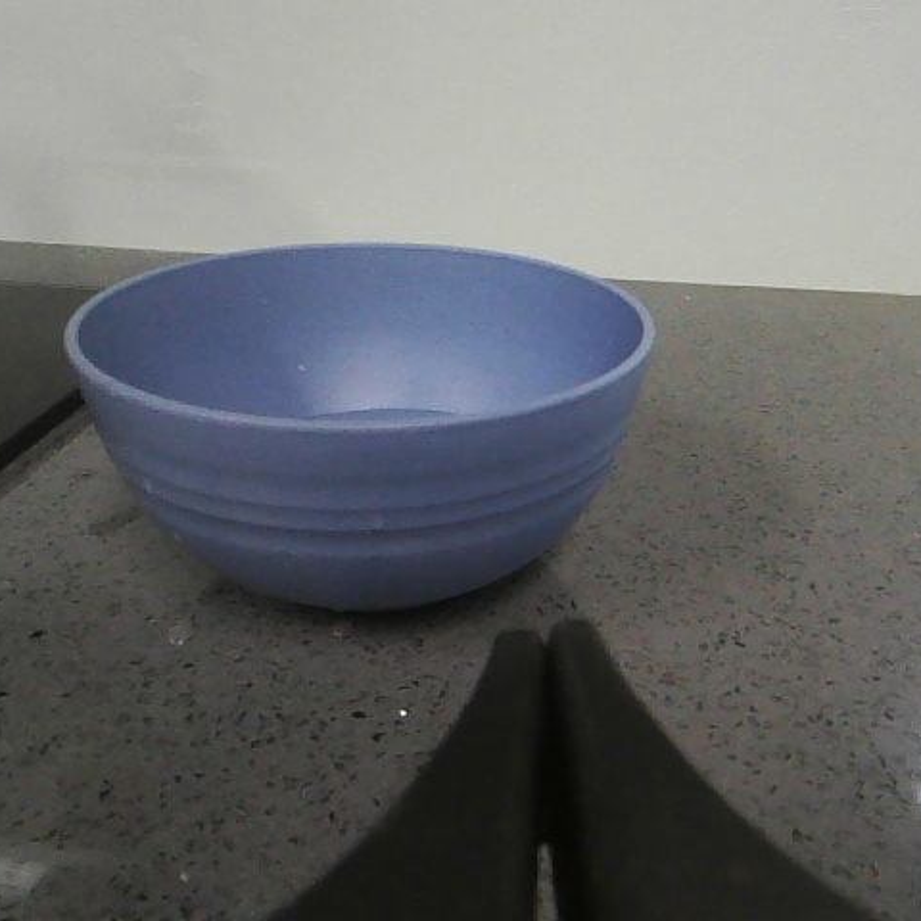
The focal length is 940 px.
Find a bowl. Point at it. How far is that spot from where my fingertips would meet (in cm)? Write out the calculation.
Where the fingertips would meet: pixel (556, 695), depth ≈ 11.7 cm
Bowl: pixel (396, 359), depth ≈ 33.0 cm
Forward = object depth - fingertip depth = 33.0 - 11.7 = 21.3 cm
Right of the fingertips ≈ -5.5 cm
Down from the fingertips ≈ -6.0 cm
Distance = sqrt(forward^2 + right^2 + down^2) = sqrt(21.3^2 + (-5.5)^2 + (-6.0)^2) = 22.8 cm
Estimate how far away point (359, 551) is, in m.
0.206
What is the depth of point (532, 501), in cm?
21.5
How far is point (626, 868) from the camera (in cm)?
6.6
